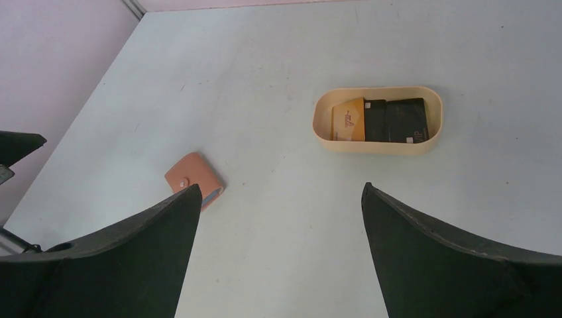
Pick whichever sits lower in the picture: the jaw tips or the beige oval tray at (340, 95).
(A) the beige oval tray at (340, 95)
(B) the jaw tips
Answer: (B) the jaw tips
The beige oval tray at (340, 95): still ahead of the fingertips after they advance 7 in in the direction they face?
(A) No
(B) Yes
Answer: (B) Yes
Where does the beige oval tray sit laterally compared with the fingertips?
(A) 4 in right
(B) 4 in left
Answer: (A) 4 in right
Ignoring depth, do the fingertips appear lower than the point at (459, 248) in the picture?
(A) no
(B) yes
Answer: (A) no
